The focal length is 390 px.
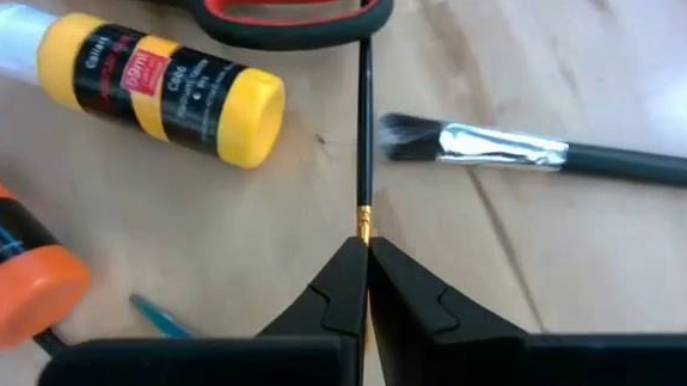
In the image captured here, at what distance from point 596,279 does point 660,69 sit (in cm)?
9.1

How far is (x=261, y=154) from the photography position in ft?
0.450

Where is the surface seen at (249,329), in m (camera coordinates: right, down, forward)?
(-0.034, 0.049, 0.141)

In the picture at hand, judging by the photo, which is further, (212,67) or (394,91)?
(394,91)

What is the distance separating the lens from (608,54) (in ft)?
0.528

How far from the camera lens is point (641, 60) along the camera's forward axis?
0.528ft

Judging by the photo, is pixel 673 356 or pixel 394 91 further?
pixel 394 91

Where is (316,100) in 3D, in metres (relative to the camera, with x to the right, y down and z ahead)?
(-0.011, -0.036, 0.155)

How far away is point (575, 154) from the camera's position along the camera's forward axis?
0.145 metres

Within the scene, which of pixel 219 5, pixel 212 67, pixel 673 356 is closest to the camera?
pixel 673 356

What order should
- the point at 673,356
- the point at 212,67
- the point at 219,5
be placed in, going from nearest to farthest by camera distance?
the point at 673,356, the point at 212,67, the point at 219,5

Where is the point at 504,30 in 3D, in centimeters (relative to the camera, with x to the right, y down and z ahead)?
(6.6, -6.7, 16.1)

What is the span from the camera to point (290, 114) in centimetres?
15.3

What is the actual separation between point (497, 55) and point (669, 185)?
3.30 inches

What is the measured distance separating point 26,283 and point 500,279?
0.155m

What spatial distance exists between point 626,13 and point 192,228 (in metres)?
0.197

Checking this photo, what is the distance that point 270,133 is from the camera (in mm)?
140

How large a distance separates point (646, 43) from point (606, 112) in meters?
0.036

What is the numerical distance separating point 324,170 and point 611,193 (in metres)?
0.112

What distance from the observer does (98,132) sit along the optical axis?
0.150 m

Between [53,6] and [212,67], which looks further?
[53,6]

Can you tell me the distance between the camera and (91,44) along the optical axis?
0.406 feet

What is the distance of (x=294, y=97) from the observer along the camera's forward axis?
0.507ft
